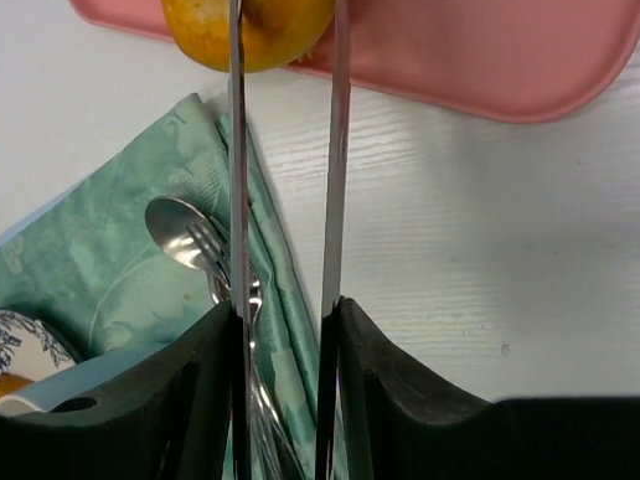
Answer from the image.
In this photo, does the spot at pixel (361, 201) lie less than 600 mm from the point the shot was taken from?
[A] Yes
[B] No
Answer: [A]
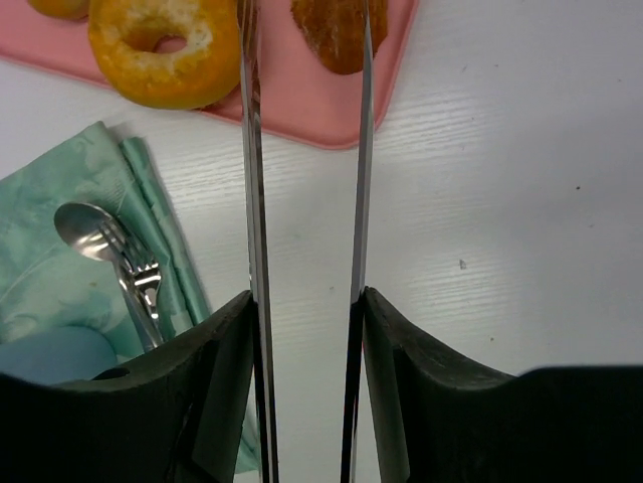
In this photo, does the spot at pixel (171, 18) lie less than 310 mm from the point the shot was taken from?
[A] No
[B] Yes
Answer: [B]
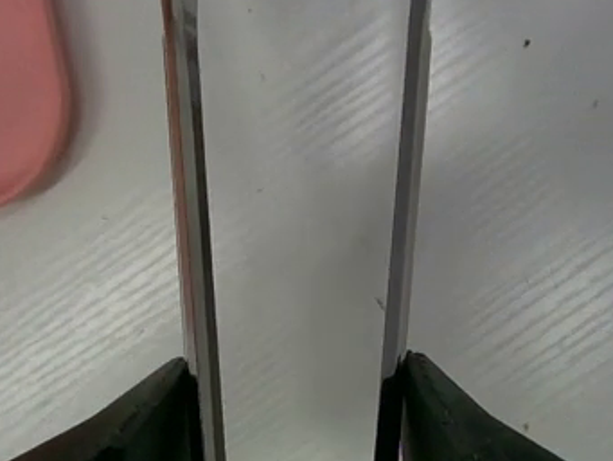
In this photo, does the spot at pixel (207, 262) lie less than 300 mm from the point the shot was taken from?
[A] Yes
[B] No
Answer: [A]
